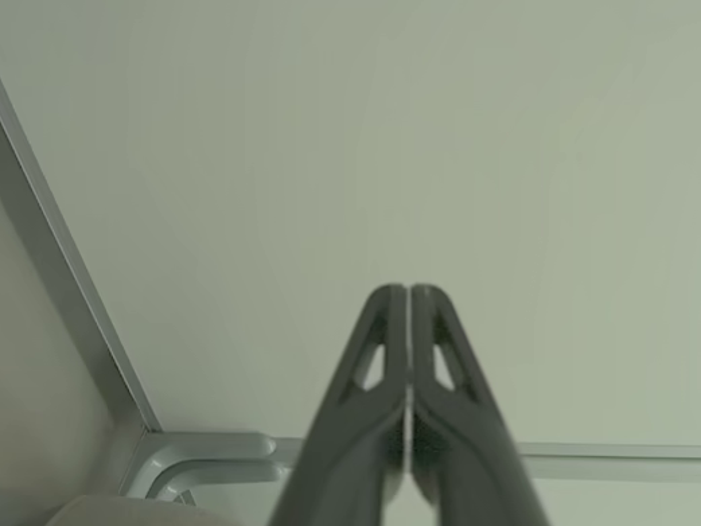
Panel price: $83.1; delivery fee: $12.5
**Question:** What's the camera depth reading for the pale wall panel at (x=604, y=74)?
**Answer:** About 534 millimeters from the camera.

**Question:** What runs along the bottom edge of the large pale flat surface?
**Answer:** A grey metal-look strip

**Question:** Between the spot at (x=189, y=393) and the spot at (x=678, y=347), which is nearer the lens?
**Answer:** The spot at (x=678, y=347) is nearer the lens.

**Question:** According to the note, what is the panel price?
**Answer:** $83.1

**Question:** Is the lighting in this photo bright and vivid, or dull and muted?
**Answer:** The lighting is dull and muted, with a slight greenish tint.

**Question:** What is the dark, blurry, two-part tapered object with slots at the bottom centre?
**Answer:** The gripper's fingers

